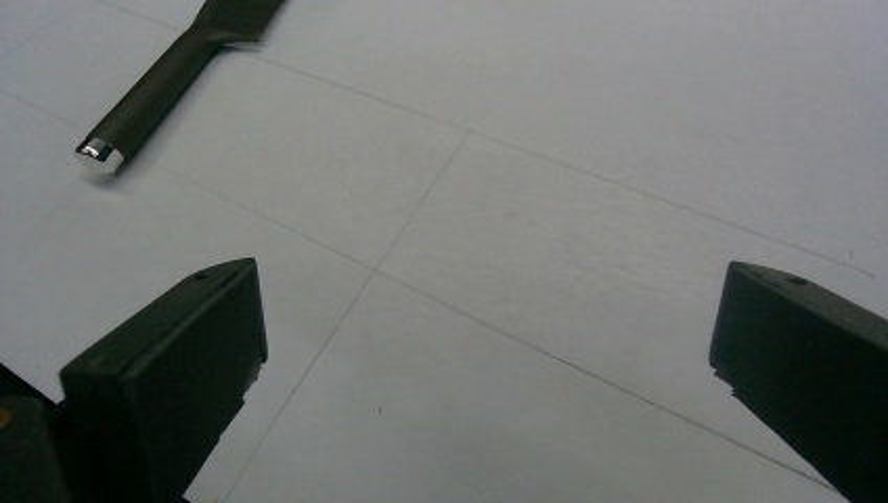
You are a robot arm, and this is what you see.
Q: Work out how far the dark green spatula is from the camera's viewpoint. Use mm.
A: 286 millimeters
